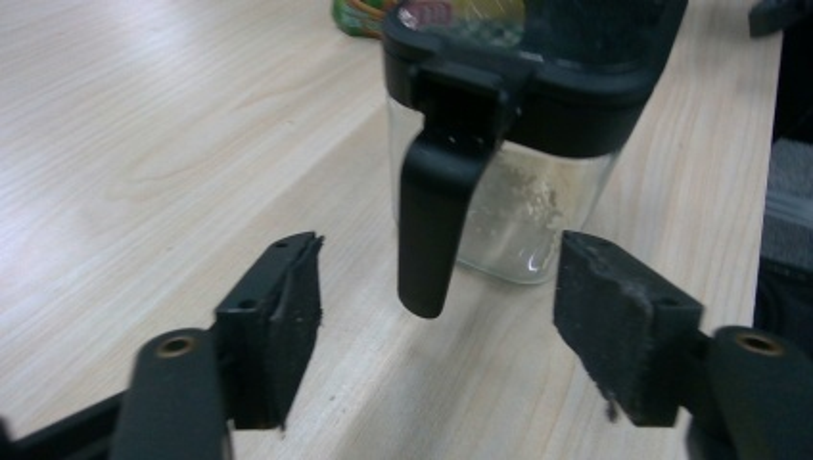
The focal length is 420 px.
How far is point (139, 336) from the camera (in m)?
0.15
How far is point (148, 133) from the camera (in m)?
0.22
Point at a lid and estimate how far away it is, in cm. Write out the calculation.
Position in the image: (562, 58)
Edge pixels: (386, 78), (658, 78)
Size in pixels = 658 - 386 = 272 px
Physical size ≈ 6.9 cm
Depth = focal length * physical size / size in pixels = 420 * 6.9 / 272 = 10.7 cm
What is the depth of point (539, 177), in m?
0.12
